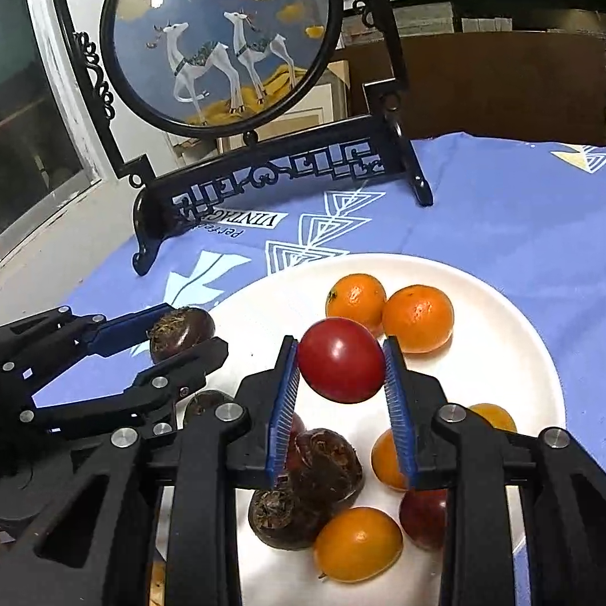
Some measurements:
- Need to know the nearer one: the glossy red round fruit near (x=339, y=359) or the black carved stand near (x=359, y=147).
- The glossy red round fruit
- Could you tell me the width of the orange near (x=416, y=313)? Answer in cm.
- 4.4 cm
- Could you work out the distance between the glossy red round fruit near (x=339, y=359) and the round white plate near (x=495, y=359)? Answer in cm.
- 13.2 cm
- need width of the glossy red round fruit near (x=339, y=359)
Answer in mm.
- 26 mm
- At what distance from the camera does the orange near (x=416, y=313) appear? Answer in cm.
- 20.3 cm
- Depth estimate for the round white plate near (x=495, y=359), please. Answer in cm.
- 19.2 cm
